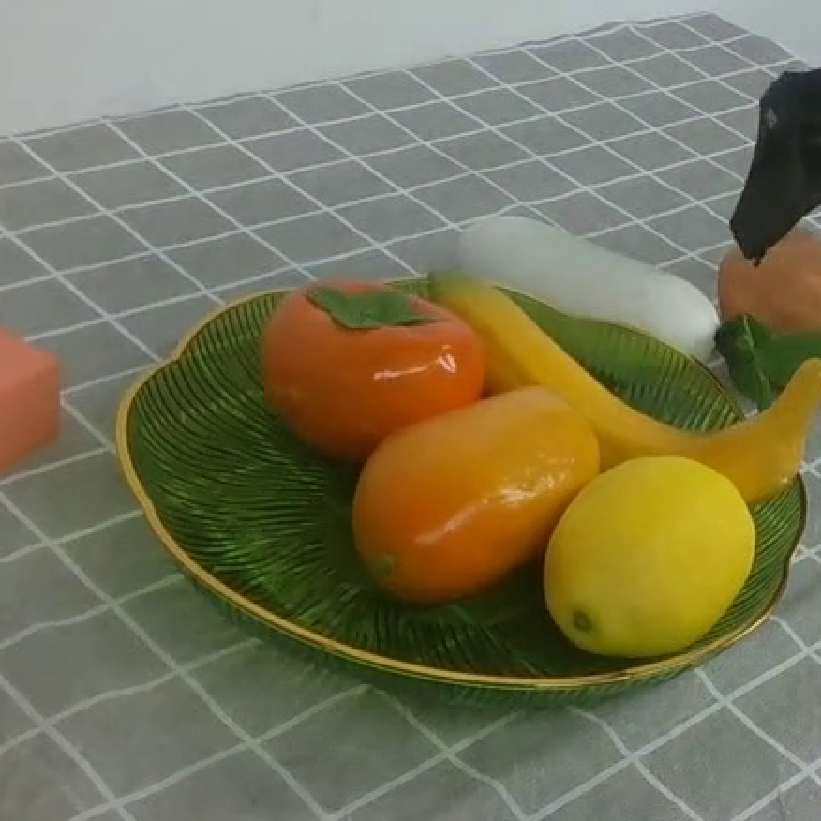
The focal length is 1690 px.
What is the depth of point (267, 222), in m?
0.871
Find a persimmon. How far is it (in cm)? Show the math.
Location: (373, 360)
Edge pixels: (261, 373), (484, 373)
Span in the image = 484 - 261 = 223 px
Actual span ~ 8.7 cm
Distance = focal length * actual span / span in the image = 1690 * 8.7 / 223 = 65.9 cm
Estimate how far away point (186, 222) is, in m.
0.853
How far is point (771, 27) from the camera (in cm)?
136.0
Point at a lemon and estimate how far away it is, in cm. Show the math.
Location: (647, 557)
Edge pixels: (568, 638), (727, 479)
Span in the image = sqrt((727 - 568)**2 + (638 - 479)**2) = 225 px
Actual span ~ 8.1 cm
Distance = focal length * actual span / span in the image = 1690 * 8.1 / 225 = 60.8 cm
